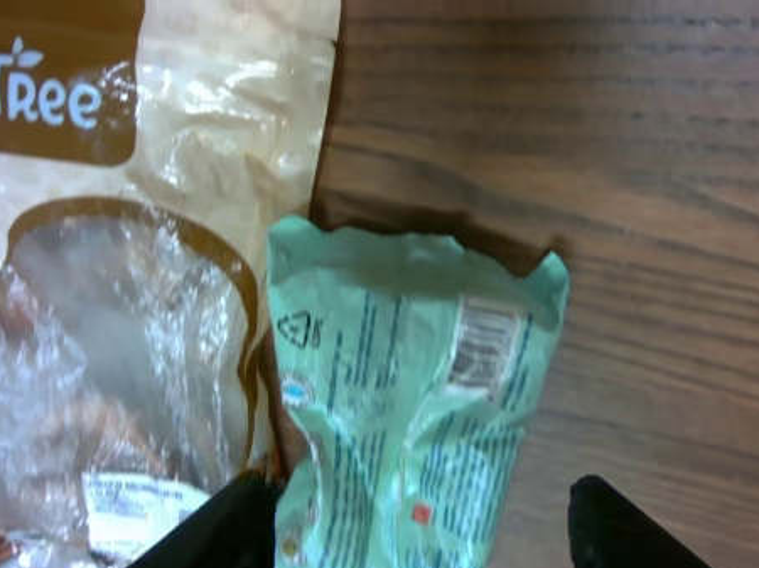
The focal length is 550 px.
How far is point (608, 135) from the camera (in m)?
0.134
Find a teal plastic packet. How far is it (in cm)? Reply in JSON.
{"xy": [417, 334], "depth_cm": 13.9}
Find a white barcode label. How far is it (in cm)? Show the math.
Pixel: (488, 326)
Edge pixels: (474, 390), (493, 302)
Size in the image = √((493 − 474)² + (390 − 302)²) = 90 px
True size ≈ 2.4 cm
Distance = focal length × true size ÷ size in the image = 550 × 2.4 ÷ 90 = 14.7 cm
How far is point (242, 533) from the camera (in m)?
0.079
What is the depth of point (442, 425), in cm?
15.1
